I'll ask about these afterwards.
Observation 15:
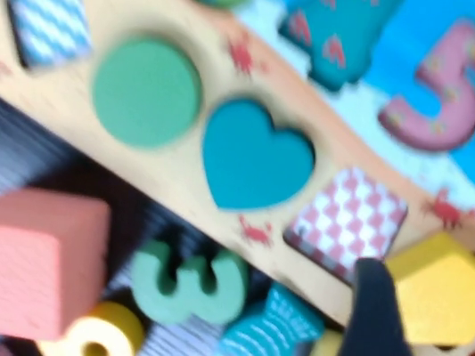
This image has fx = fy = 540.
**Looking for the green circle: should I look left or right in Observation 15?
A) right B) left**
B

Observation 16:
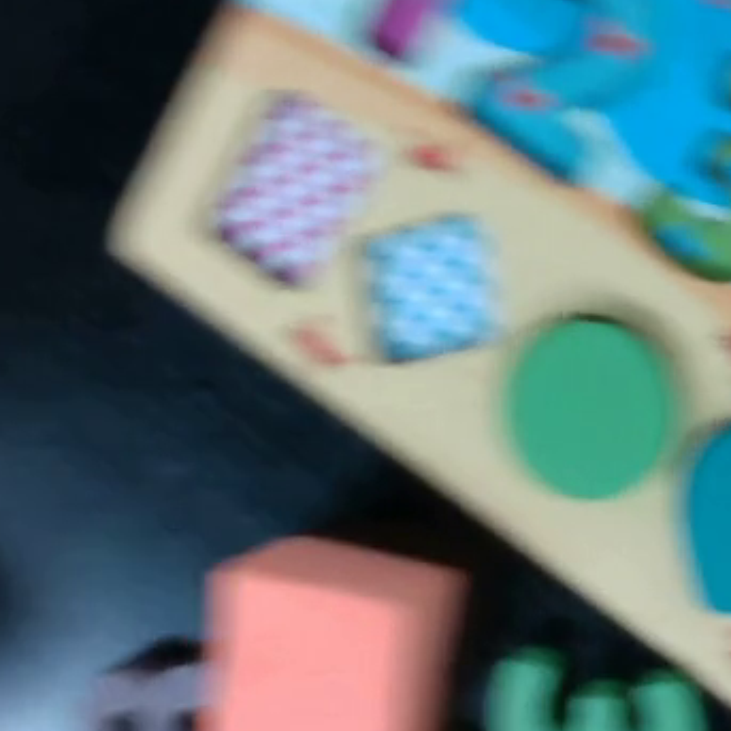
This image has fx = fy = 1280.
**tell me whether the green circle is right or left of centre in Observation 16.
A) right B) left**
A

